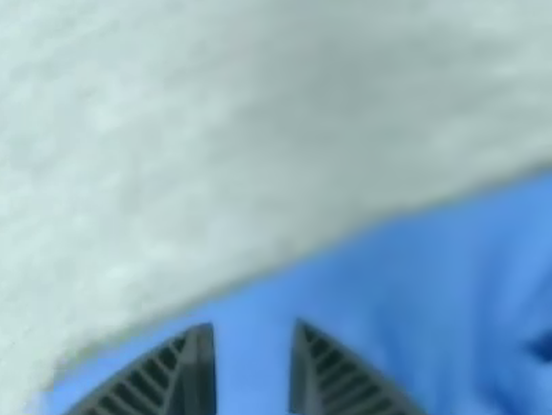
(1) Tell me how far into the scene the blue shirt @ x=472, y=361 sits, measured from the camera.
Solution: 24.0 cm, roughly.
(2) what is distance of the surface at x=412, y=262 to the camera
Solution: 24.6 cm from the camera.
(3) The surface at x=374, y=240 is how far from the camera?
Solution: 24.7 cm from the camera.
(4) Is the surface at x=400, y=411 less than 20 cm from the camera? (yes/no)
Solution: Yes.
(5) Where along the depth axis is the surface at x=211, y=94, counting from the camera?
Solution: Its depth is about 25.6 cm.
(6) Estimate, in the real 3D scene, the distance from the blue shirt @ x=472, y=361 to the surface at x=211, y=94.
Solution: 14.8 cm
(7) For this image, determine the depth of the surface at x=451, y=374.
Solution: Maybe 24.1 cm.
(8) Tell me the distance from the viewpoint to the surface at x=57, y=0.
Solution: About 26.3 cm.
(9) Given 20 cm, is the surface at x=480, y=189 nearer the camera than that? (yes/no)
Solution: No.
